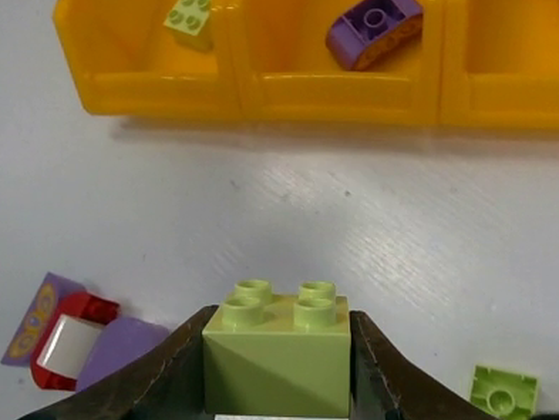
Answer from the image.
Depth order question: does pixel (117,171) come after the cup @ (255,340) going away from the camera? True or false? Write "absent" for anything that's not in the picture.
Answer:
absent
